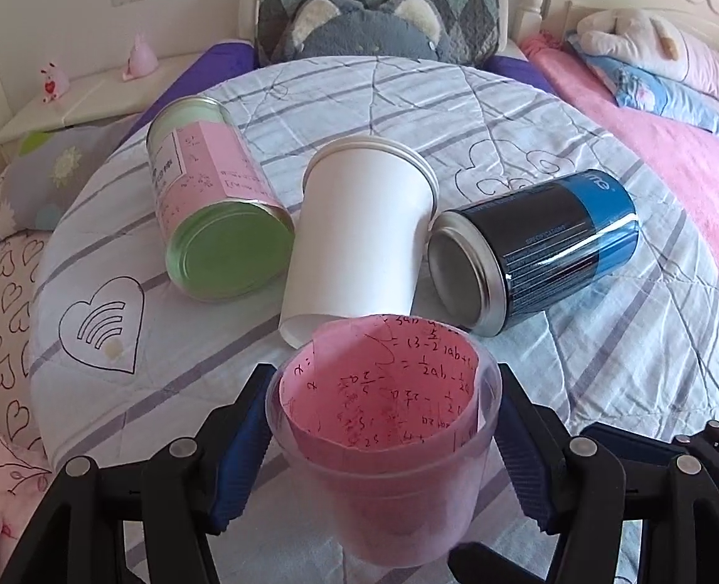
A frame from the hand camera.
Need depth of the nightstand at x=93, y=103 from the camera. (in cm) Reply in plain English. The nightstand at x=93, y=103 appears at a camera distance of 92.1 cm.
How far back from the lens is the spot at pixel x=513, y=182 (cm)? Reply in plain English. The spot at pixel x=513, y=182 appears at a camera distance of 27.0 cm.
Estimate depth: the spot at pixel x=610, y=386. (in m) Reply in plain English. The spot at pixel x=610, y=386 has a depth from the camera of 0.167 m.
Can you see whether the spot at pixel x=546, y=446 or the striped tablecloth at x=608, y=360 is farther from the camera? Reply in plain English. Out of the spot at pixel x=546, y=446 and the striped tablecloth at x=608, y=360, the one further from the camera is the striped tablecloth at x=608, y=360.
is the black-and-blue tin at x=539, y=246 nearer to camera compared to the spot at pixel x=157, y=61 Yes
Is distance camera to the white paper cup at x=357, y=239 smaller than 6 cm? No
